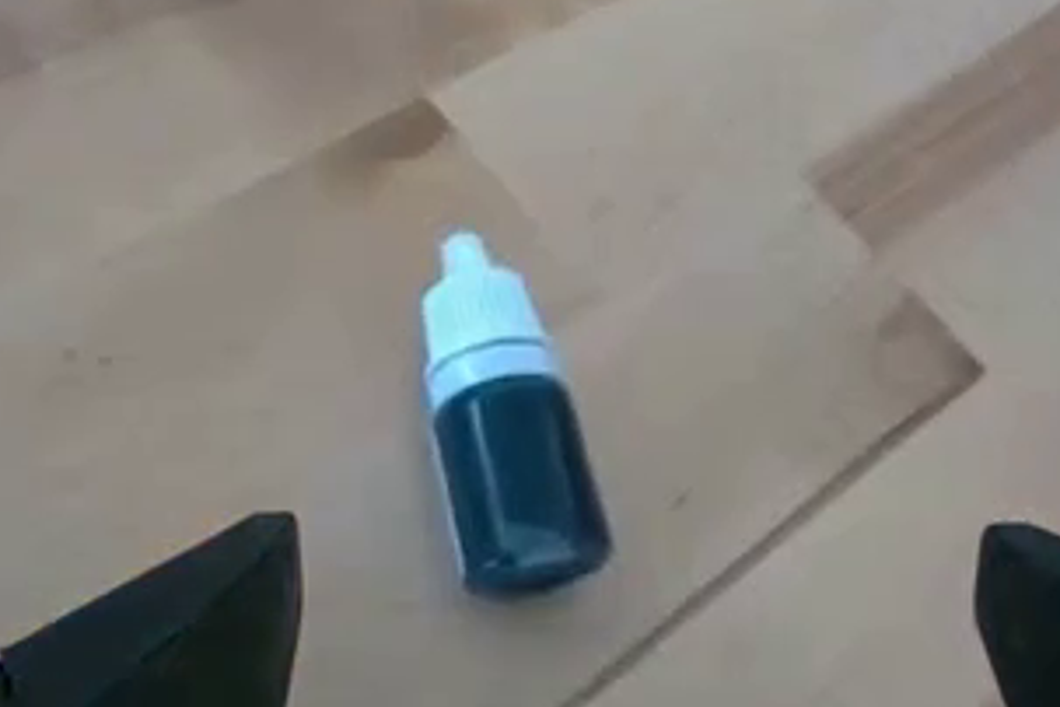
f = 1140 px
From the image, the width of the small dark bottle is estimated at 1.6 cm.
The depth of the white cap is 14.4 cm.
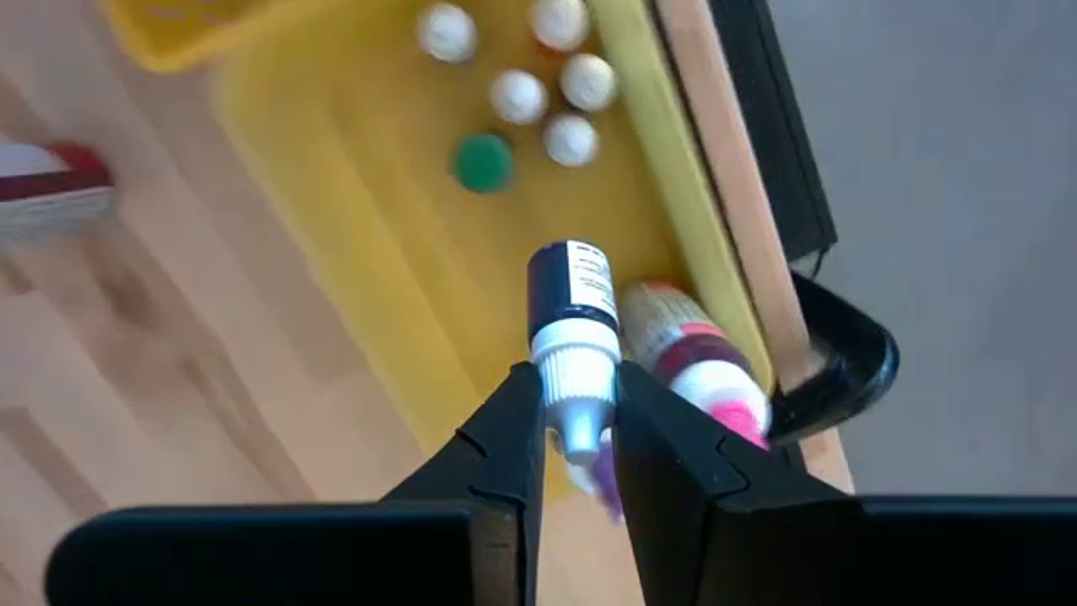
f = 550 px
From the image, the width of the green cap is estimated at 1.8 cm.
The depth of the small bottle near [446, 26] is 17.5 cm.
